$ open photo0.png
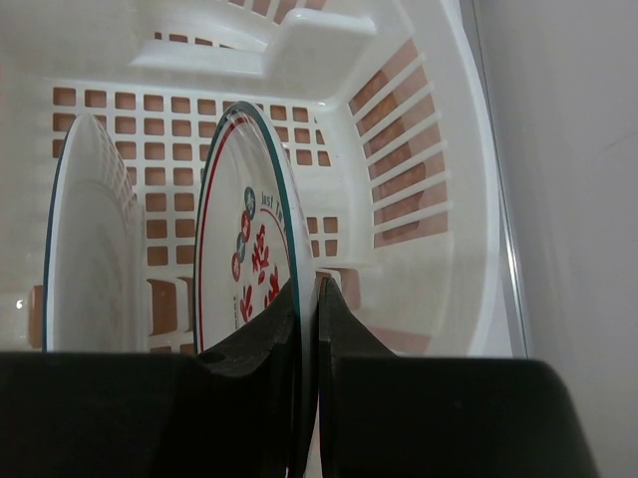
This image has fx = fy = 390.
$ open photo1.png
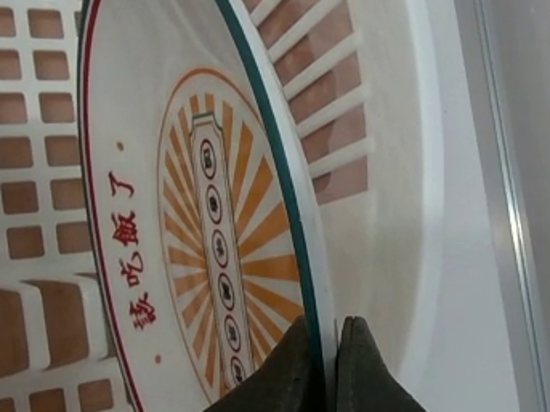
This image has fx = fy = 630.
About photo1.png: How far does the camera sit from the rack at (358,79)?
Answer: 10.3 inches.
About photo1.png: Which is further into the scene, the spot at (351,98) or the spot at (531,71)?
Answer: The spot at (531,71).
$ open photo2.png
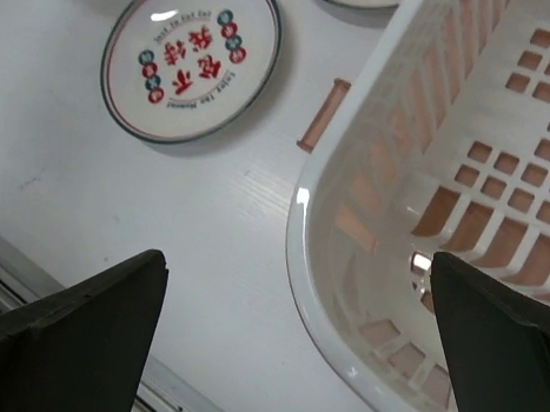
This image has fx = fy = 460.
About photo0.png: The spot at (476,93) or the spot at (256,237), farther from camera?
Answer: The spot at (476,93).
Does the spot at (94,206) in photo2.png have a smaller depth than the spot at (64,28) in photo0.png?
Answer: No.
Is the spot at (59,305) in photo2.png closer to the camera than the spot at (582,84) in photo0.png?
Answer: Yes.
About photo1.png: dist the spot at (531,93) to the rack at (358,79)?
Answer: 11.1 inches.
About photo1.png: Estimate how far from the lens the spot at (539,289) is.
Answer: 18.3 inches.
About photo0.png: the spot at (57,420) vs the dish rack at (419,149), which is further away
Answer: The dish rack at (419,149).
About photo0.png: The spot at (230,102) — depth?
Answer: 14.0 inches.
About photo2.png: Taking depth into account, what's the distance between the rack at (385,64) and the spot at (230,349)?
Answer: 10.7 inches.
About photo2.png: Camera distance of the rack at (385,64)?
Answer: 9.0 inches.
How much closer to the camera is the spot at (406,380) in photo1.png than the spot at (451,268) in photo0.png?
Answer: 2.0 inches.
